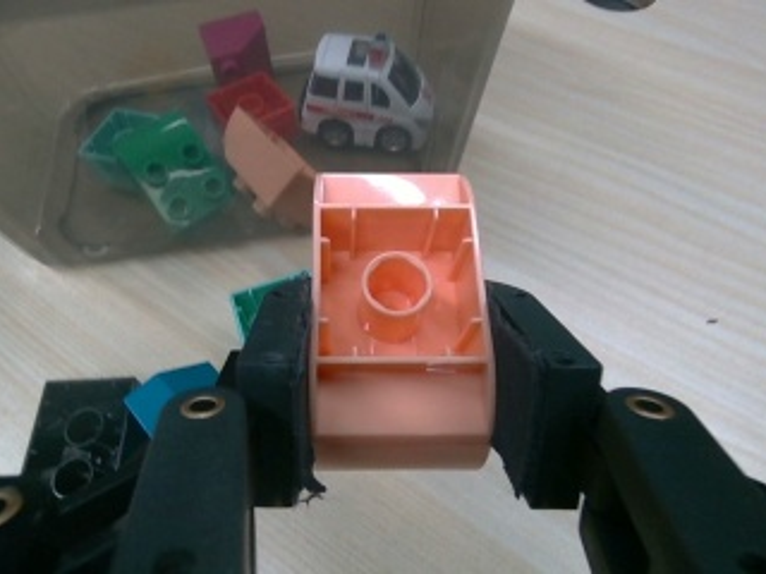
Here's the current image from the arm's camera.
For the orange block at column 400, row 333, the width is three centimetres.
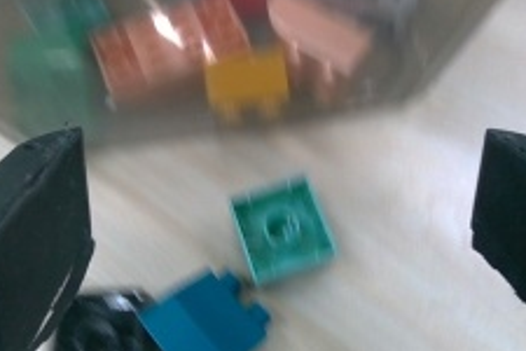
For the teal block at column 284, row 232, the width is three centimetres.
